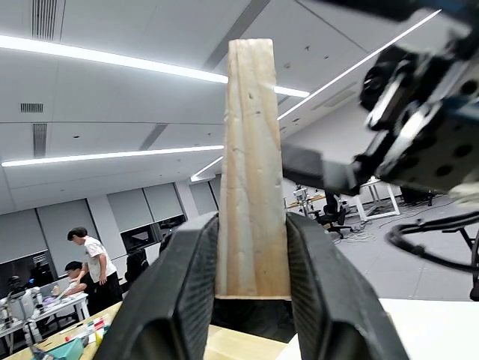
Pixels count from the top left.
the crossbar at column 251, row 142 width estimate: 2.6 cm
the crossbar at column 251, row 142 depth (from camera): 10.0 cm
